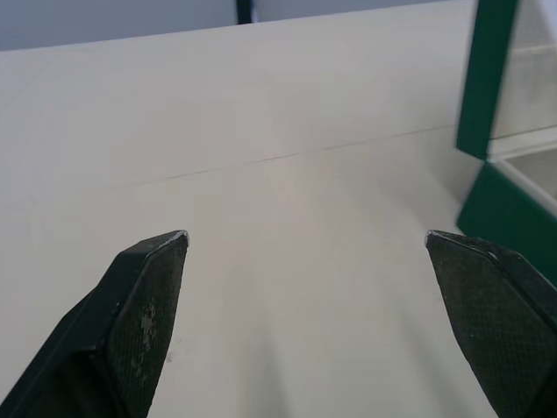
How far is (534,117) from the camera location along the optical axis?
0.816ft

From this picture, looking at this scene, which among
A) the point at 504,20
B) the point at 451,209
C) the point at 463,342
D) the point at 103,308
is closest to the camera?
the point at 103,308

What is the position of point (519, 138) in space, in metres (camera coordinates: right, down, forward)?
(0.174, -0.051, 0.247)

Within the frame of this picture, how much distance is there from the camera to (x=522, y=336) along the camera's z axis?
6.3 centimetres

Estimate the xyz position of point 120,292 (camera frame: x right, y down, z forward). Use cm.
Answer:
(-2.9, 1.6, 6.4)

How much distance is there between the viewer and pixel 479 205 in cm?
22.9

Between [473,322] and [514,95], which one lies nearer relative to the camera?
[473,322]

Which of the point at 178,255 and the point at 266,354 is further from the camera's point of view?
the point at 266,354

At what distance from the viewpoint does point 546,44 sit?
223mm

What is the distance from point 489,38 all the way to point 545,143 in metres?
0.10

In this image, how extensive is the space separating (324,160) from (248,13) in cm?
79.5

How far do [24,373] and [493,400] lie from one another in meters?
0.09

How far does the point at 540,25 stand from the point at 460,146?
0.282 ft

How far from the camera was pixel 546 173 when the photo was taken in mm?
250

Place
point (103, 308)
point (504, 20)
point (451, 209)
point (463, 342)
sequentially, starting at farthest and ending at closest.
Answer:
point (451, 209) → point (504, 20) → point (463, 342) → point (103, 308)

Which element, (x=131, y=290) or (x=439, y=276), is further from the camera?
(x=439, y=276)

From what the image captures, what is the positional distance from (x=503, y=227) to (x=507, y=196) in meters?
0.02

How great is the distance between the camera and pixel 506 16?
18.5 cm

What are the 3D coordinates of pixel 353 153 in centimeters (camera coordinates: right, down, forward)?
(7.0, -5.1, 32.3)

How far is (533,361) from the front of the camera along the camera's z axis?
0.199 feet

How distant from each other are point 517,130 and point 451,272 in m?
0.22

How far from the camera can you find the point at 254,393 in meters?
0.17

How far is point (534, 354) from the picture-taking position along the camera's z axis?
0.06 metres
